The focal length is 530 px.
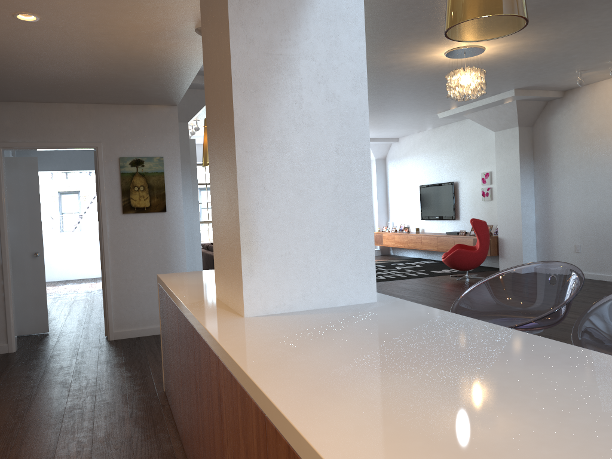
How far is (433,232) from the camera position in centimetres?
1221

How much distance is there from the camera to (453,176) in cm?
1135

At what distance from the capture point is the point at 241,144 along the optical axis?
2.12 metres

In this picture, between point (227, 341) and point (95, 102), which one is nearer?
point (227, 341)

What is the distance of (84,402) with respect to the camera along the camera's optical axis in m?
3.74

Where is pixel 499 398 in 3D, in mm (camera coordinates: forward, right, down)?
(1123, 411, 359)

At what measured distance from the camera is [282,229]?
2.18m

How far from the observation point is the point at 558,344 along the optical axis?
1.52 meters

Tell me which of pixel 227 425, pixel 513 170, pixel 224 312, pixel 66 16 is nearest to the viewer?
pixel 227 425

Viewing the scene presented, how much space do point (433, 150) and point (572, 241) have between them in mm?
4233

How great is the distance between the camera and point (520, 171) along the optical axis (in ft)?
30.0

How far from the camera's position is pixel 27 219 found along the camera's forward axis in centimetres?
606

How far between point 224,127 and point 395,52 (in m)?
4.19

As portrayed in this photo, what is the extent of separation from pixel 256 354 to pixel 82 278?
37.2 feet

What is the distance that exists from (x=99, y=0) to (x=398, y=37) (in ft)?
10.8

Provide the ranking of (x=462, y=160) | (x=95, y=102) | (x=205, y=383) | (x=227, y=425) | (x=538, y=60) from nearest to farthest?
(x=227, y=425) < (x=205, y=383) < (x=95, y=102) < (x=538, y=60) < (x=462, y=160)

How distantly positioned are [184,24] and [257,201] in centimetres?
182

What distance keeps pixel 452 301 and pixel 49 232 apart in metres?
24.1

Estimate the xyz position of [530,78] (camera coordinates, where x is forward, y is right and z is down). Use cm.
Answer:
(750, 318, -214)

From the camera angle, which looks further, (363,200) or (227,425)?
(363,200)

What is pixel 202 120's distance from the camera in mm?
9554

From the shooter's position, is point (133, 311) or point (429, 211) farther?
point (429, 211)

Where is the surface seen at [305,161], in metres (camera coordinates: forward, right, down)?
(2.21, 0.00, -0.28)
